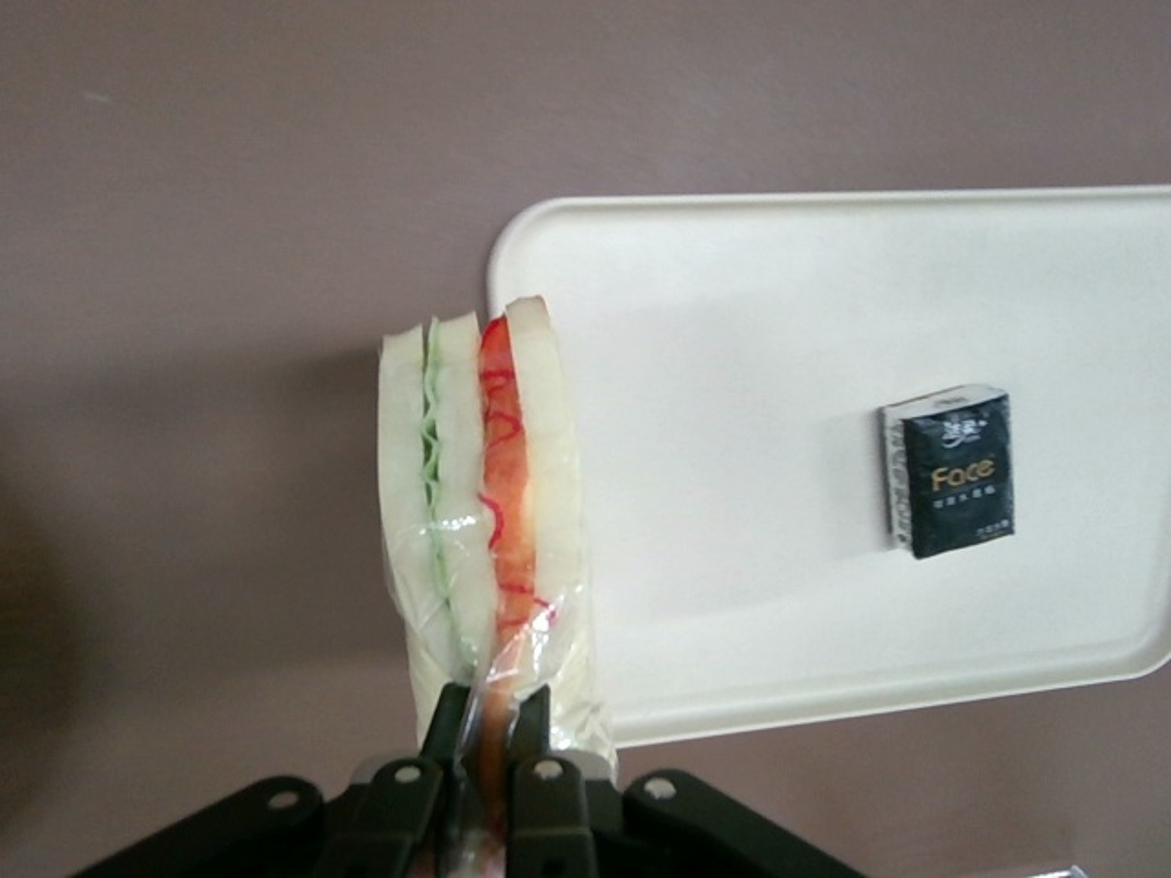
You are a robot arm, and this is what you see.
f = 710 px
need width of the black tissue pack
5.7 cm
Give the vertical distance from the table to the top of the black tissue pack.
2.2 cm
